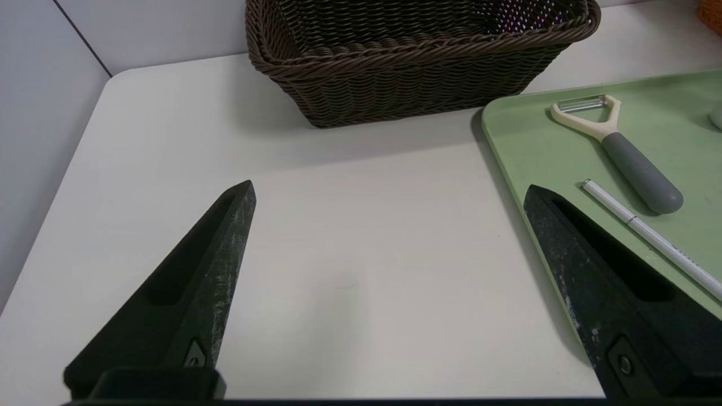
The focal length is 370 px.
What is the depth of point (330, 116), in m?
0.36
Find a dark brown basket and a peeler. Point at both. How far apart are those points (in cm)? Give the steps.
Dark brown basket: at (372, 60), depth ≈ 28.0 cm
Peeler: at (660, 195), depth ≈ 28.4 cm
Gap in the image plane ≈ 25.1 cm
Depth gap = 28.4 - 28.0 = 0.4 cm
Total distance = √(gap in the image plane² + depth gap²) = √(25.1² + 0.4²) = 25.1 cm
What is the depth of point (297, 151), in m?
0.37
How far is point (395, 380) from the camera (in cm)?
23.9
